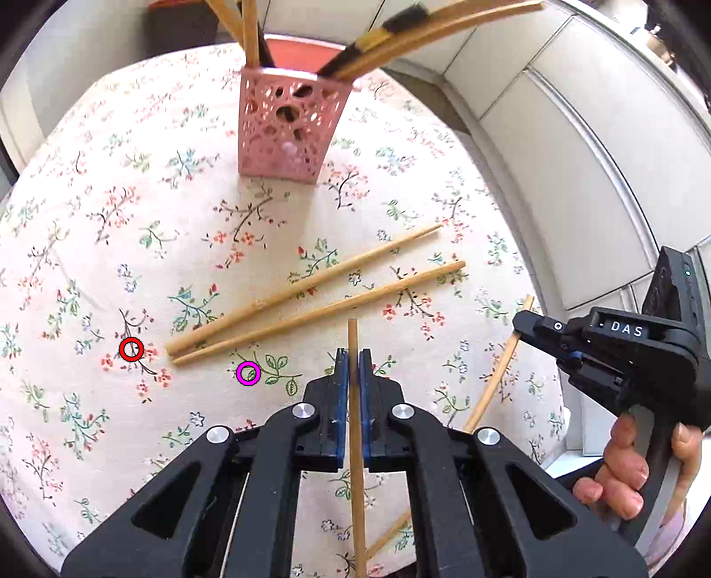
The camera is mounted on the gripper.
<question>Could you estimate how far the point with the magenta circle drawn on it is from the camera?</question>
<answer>14.9 cm.</answer>
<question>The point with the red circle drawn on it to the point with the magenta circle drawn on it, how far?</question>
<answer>8.1 cm.</answer>
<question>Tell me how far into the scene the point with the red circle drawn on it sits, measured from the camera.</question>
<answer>12.5 cm.</answer>
